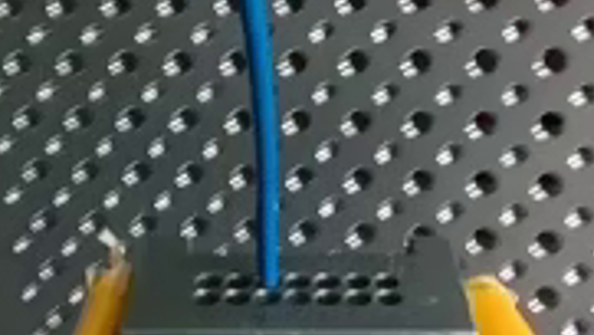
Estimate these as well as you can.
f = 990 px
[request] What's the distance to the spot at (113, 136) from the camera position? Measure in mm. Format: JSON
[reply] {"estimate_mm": 346}
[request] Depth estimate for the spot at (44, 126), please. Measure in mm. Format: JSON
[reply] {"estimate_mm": 351}
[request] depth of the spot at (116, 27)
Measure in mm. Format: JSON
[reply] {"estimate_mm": 330}
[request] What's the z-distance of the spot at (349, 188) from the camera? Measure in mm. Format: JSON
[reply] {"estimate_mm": 332}
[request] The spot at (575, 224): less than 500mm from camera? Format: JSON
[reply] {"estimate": true}
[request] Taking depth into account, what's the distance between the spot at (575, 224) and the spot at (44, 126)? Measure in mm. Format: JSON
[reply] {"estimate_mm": 185}
